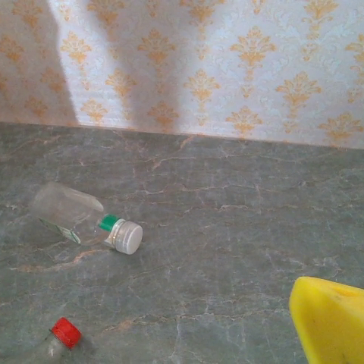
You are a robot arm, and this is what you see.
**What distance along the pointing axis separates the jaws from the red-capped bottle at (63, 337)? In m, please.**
about 0.131 m

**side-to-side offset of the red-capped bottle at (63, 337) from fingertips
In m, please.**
left: 0.081 m

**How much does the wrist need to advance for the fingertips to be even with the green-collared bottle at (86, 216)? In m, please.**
about 0.256 m

